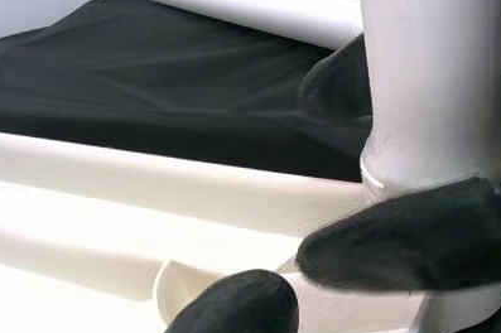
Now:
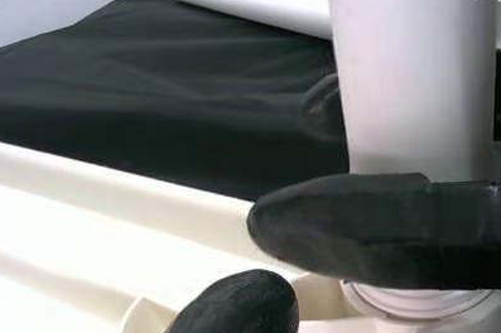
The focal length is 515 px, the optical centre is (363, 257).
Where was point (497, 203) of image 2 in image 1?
moved
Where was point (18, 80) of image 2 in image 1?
[1, 75]
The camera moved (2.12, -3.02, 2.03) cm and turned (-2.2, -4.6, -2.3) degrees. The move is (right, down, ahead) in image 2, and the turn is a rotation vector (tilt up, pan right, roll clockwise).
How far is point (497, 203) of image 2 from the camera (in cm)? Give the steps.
Match in image 1: it moved, so can't triangulate
Depth ~ 9.4 cm
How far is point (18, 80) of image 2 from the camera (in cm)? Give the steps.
Match in image 1: (1, 75)
Lens distortion: small
Without the rotation = (1, 75) rotated by (2.2, 4.6, 2.3) degrees = (62, 49)
Disparity in x = 62 - 18 = 44 px
Pixels from centre = 62 - 363 = -301 px
Depth = (focal length * move right - pixels from centre * move ahead) / disparity = (515 * 2.12 - (-301) * 2.03) / 44 = (1091.8 - (-611.03)) / 44 = 1702.83 / 44 = 38.7 cm
